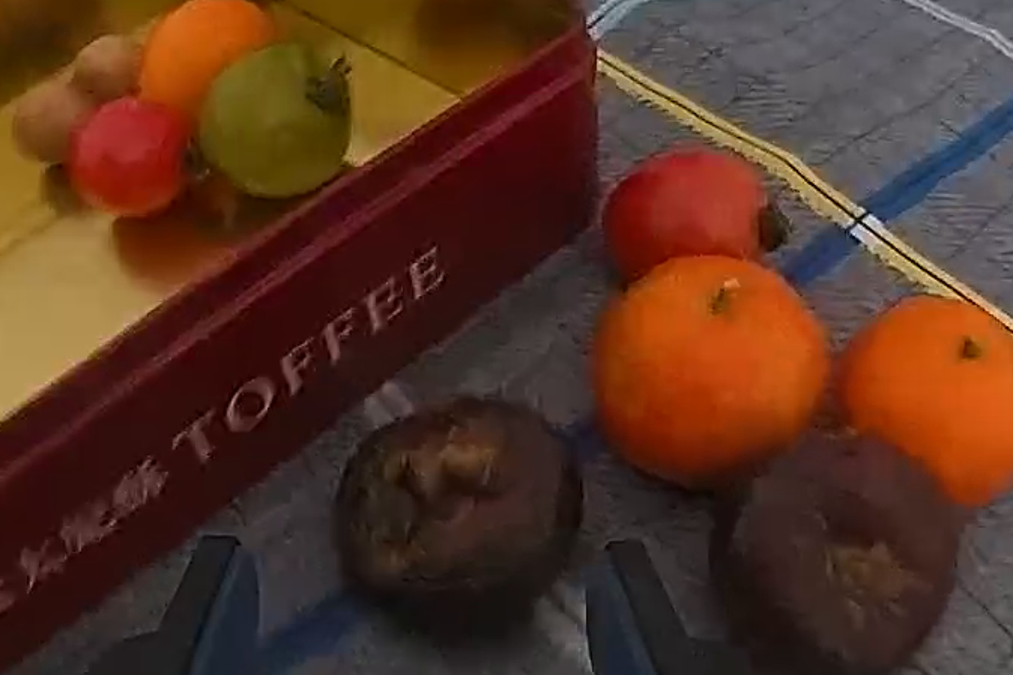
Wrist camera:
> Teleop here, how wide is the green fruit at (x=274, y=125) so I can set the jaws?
3.6 cm
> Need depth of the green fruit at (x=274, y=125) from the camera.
20.5 cm
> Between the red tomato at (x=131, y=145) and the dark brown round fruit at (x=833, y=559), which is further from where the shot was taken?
the red tomato
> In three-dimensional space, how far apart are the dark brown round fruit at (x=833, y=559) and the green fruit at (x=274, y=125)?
14.7 cm
